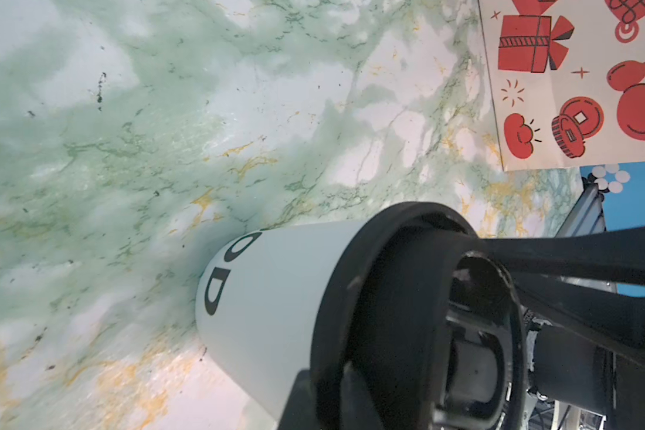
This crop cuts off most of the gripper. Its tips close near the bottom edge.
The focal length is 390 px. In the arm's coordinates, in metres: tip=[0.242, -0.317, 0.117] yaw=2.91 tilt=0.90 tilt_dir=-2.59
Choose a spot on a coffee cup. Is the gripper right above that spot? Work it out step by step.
Coffee cup: at (262, 318)
Going straight down, the gripper lands at: (159, 311)
Gap right in the image ≈ 0.011 m
Gap up in the image ≈ 0.007 m
Image right, in the arm's axes = (cos(yaw), sin(yaw)) = (cos(2.91), sin(2.91)) = (-0.973, 0.230)
Image up, in the arm's axes = (-sin(yaw), cos(yaw)) = (-0.230, -0.973)
Move = gap right × image right + gap up × image up = 0.011 × (-0.973, 0.230) + 0.007 × (-0.230, -0.973) = (-0.012, -0.004) m
New position = tip + move = (0.242, -0.317) + (-0.012, -0.004) = (0.230, -0.321) m
Length of the move = √((-0.012)² + (-0.004)²) = 0.013 m
Lined up (within 0.02 m)? 0.013 < 0.02, so yes
